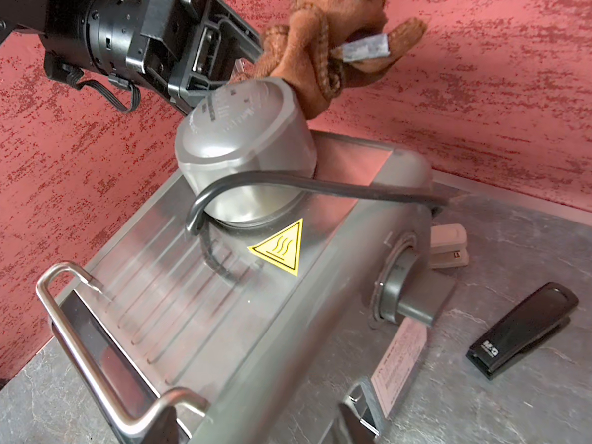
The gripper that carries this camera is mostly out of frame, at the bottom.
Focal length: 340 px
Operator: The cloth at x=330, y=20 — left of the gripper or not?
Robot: no
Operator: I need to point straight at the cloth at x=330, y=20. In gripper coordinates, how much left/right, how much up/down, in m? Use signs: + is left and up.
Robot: -0.046, 0.106
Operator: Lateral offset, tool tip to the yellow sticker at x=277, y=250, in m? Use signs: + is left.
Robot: -0.013
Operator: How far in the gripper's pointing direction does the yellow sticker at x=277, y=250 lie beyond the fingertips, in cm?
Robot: 9.0
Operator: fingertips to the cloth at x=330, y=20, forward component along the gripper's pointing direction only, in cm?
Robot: 16.7
